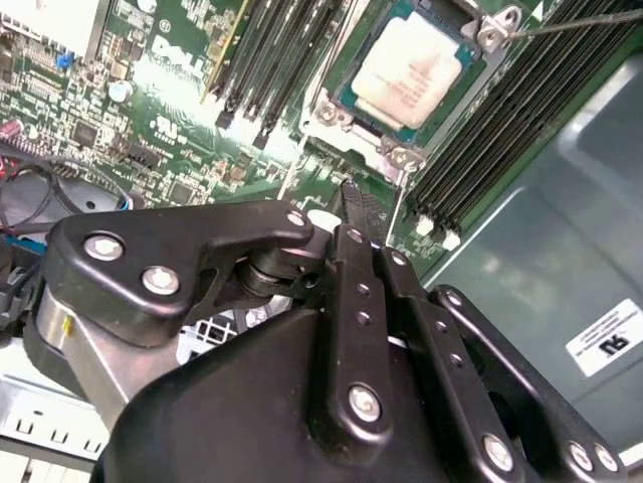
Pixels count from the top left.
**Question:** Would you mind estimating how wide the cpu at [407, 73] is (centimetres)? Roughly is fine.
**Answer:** 4 centimetres

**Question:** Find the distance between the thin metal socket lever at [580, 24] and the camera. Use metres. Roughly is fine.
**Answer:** 0.15 metres

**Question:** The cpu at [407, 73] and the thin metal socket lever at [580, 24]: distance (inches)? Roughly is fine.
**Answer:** 3 inches

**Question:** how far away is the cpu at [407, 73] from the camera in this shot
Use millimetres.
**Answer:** 192 millimetres

